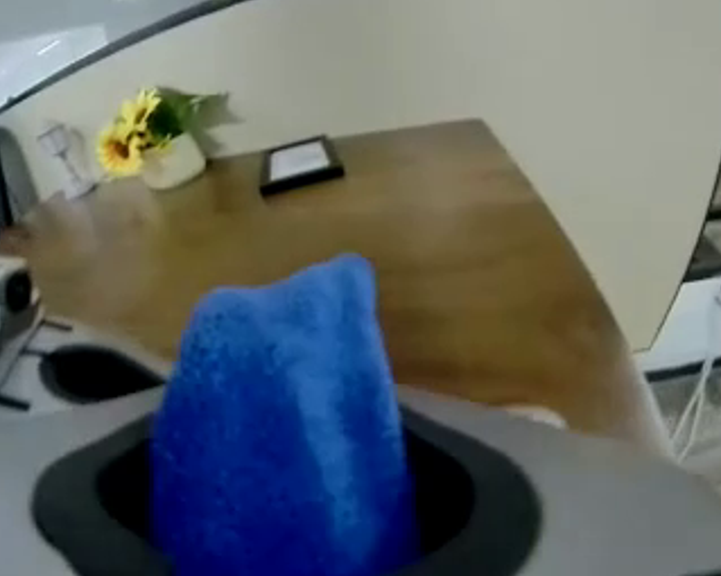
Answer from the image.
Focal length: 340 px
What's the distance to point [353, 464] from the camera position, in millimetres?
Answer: 79 mm.
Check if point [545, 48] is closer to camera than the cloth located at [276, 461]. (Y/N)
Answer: N.
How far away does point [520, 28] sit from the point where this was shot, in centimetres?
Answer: 40.7 cm.
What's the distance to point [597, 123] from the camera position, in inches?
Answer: 19.3 in.
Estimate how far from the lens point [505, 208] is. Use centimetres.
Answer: 31.8 cm.
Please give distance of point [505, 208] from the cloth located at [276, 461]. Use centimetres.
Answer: 31.1 cm.
